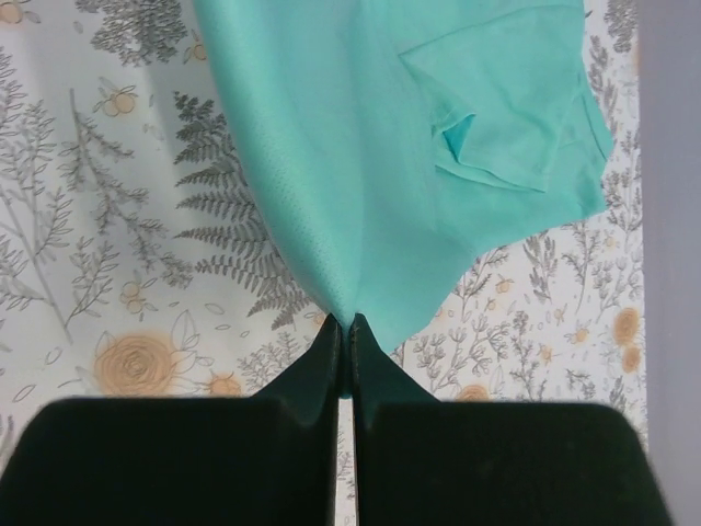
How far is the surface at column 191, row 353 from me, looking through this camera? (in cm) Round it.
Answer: 27 centimetres from the camera.
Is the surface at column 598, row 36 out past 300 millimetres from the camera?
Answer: Yes
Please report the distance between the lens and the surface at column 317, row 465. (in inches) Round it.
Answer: Close to 2 inches.
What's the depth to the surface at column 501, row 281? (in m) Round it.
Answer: The surface at column 501, row 281 sits about 0.36 metres away.
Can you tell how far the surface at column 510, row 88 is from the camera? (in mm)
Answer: 320 millimetres.
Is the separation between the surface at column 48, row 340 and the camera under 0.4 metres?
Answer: Yes
